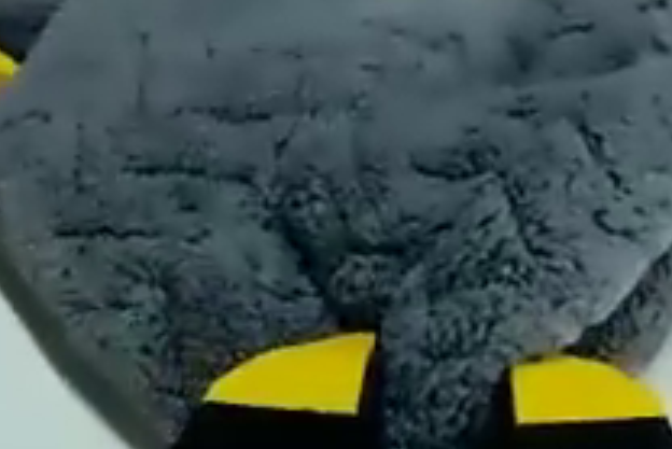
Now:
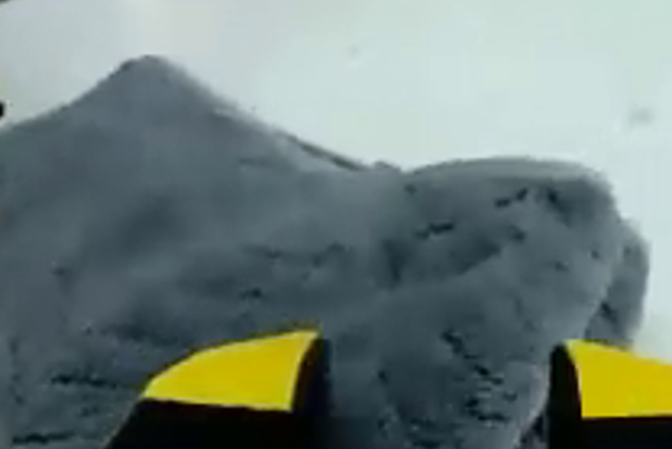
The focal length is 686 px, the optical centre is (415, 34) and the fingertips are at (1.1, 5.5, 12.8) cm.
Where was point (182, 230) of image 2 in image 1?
[281, 4]
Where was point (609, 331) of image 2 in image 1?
out of view
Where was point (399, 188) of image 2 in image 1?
out of view
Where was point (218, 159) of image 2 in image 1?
out of view
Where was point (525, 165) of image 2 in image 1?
out of view
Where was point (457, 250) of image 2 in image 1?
[591, 52]
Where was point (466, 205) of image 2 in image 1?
[600, 7]
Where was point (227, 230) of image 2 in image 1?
[332, 9]
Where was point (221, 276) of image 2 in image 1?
[328, 49]
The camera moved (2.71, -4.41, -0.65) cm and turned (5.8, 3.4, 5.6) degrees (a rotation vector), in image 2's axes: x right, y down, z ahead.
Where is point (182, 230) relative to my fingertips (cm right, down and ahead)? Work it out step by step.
Match in image 1: (281, 4)
Lens distortion: too large to triangulate
Estimated depth ≈ 18.6 cm
Right of the camera ≈ -6.8 cm
Down from the camera ≈ 5.7 cm
Offset = (right, down, depth) - fingertips = (-6.8, 5.7, 18.6) - (1.1, 5.5, 12.8) = (-7.9, 0.2, 5.8) cm
Between the fingers? no
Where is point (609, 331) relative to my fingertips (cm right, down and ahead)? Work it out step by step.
Match in image 1: out of view, so can't triangulate
Estimated depth ≈ 16.9 cm
Right of the camera ≈ 5.3 cm
Down from the camera ≈ 8.1 cm
Offset = (right, down, depth) - fingertips = (5.3, 8.1, 16.9) - (1.1, 5.5, 12.8) = (4.2, 2.6, 4.1) cm
Between the fingers? no
